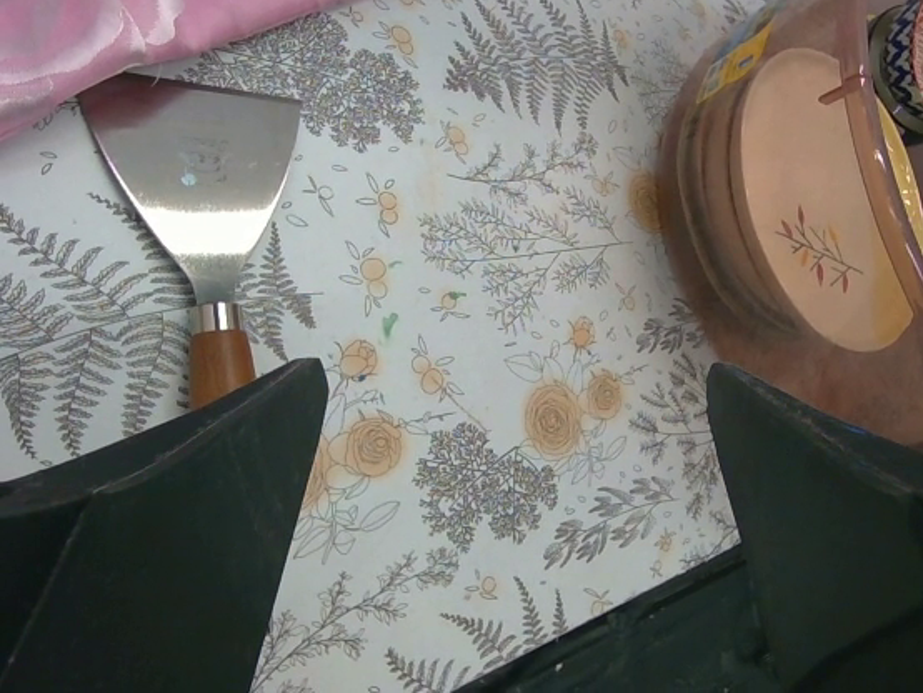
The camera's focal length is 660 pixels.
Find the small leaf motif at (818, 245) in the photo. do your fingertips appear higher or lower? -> lower
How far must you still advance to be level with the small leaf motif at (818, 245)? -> ~21.5 centimetres
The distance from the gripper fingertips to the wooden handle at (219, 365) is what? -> ~14.6 centimetres
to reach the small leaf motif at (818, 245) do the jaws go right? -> yes
